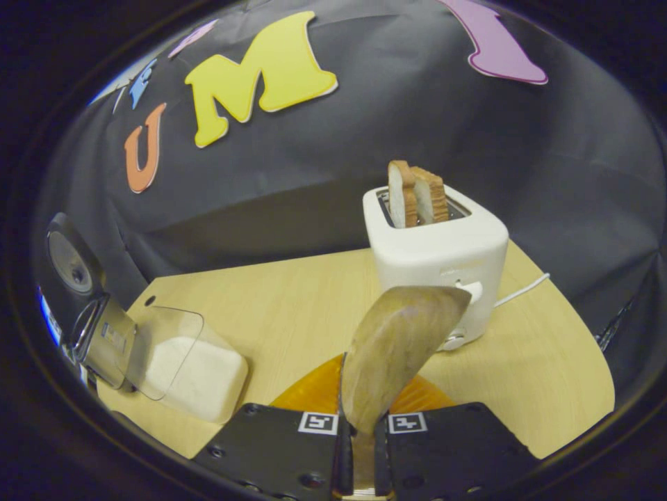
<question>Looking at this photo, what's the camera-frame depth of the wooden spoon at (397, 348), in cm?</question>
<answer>7.1 cm</answer>
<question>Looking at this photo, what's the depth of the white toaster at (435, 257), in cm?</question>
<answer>15.4 cm</answer>
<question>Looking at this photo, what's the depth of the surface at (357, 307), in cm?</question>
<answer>34.2 cm</answer>
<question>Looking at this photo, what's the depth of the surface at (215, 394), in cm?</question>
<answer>19.3 cm</answer>
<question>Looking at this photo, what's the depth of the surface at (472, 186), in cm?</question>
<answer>34.9 cm</answer>
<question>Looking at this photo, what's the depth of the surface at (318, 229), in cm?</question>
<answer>48.7 cm</answer>
